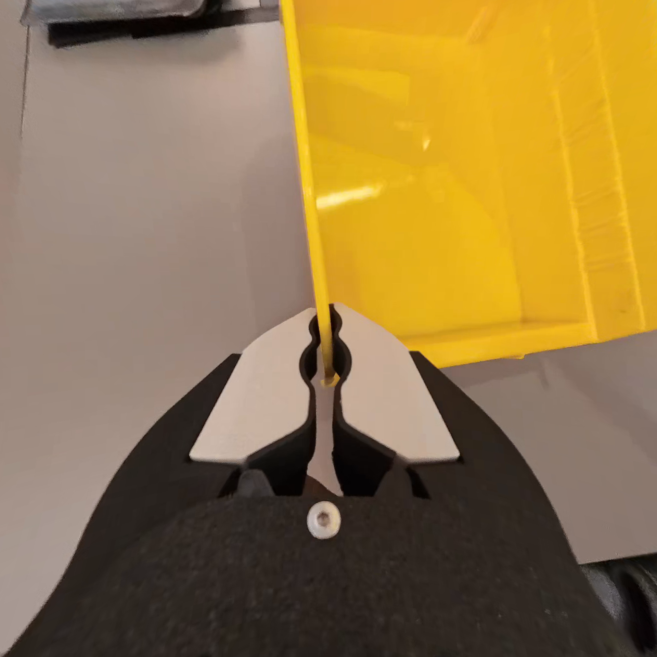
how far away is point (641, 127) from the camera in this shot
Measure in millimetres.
Roughly 162 millimetres.
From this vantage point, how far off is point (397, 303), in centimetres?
The depth is 22.8 centimetres.
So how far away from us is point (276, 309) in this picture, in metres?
It's 0.252 metres away.
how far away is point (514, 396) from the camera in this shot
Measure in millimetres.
About 233 millimetres.
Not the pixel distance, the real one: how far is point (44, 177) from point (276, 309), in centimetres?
It's about 28.3 centimetres.
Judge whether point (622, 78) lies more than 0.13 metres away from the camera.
Yes.
